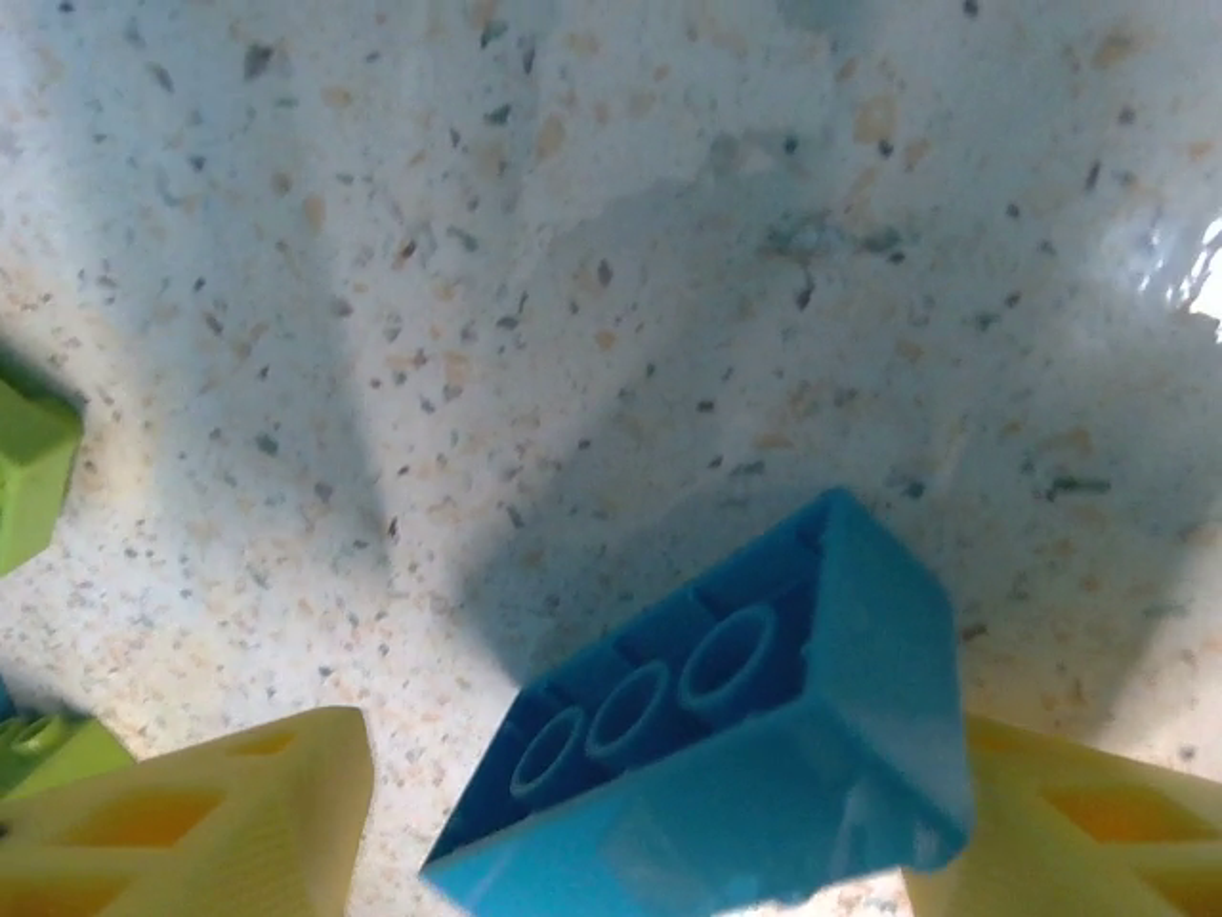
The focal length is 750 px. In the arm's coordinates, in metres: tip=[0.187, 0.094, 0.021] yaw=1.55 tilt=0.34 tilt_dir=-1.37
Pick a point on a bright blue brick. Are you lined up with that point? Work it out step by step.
Bright blue brick: at (753, 746)
Where the gripper would land: (624, 743)
Gap right in the image: about 0.017 m
Gap up in the image: about 0.027 m
Image right, in the arm's axes = (cos(yaw), sin(yaw)) = (cos(1.55), sin(1.55)) = (0.021, 1.000)
Image up, in the arm's axes = (-sin(yaw), cos(yaw)) = (-1.000, 0.021)
Move = gap right * image right + gap up * image up = 0.017 * (0.021, 1.000) + 0.027 * (-1.000, 0.021) = (-0.027, 0.018) m
New position = tip + move = (0.187, 0.094) + (-0.027, 0.018) = (0.160, 0.112) m
Length of the move = sqrt((-0.027)^2 + 0.018^2) = 0.032 m
Lined up (within 0.02 m)? 0.032 >= 0.02, so no
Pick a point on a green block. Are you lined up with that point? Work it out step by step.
Green block: at (41, 428)
Where the gripper would land: (624, 743)
Gap right in the image: about -0.092 m
Gap up in the image: about 0.028 m
Image right, in the arm's axes = (cos(yaw), sin(yaw)) = (cos(1.55), sin(1.55)) = (0.021, 1.000)
Image up, in the arm's axes = (-sin(yaw), cos(yaw)) = (-1.000, 0.021)
Move = gap right * image right + gap up * image up = -0.092 * (0.021, 1.000) + 0.028 * (-1.000, 0.021) = (-0.030, -0.091) m
New position = tip + move = (0.187, 0.094) + (-0.030, -0.091) = (0.157, 0.003) m
Length of the move = sqrt((-0.030)^2 + (-0.091)^2) = 0.096 m
Lined up (within 0.02 m)? 0.096 >= 0.02, so no
